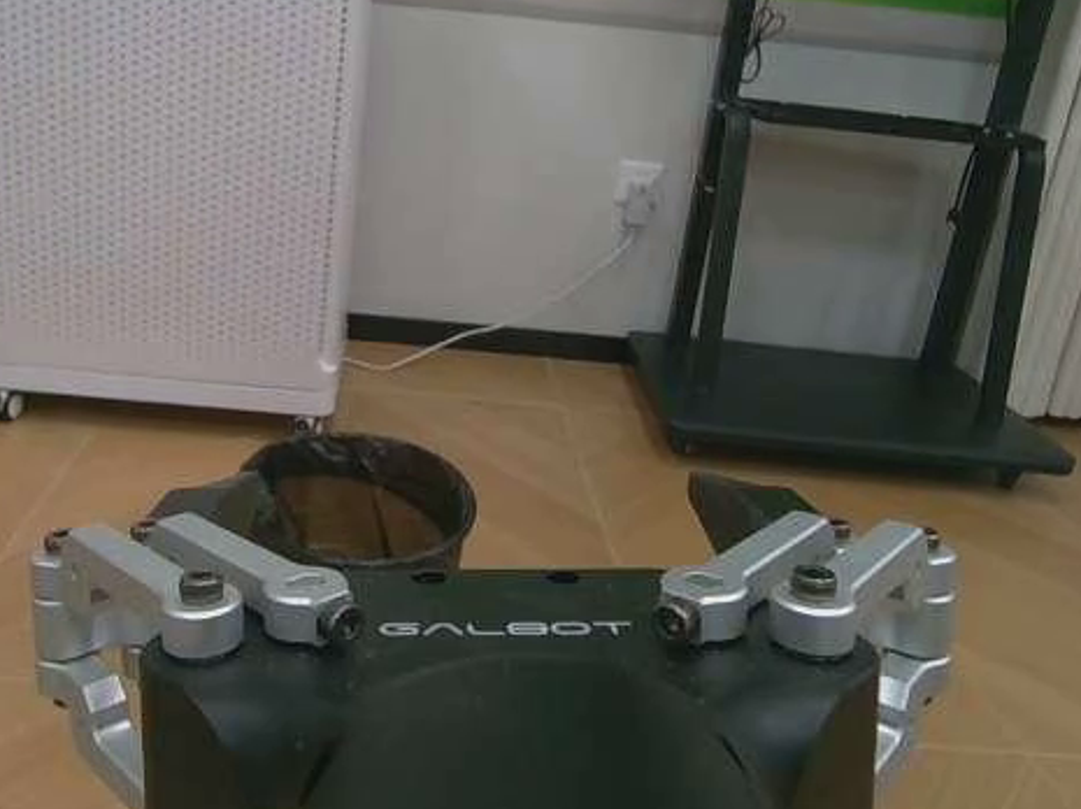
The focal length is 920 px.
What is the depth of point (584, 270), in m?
1.928
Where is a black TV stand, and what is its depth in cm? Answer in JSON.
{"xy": [898, 412], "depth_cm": 166.5}
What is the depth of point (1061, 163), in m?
1.710
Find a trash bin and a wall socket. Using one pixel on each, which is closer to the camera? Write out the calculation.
Trash bin: at (349, 500), depth ≈ 99.6 cm
Wall socket: at (635, 198), depth ≈ 185.1 cm
Depths: 99.6 < 185.1
Answer: trash bin
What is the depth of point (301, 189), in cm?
137.0
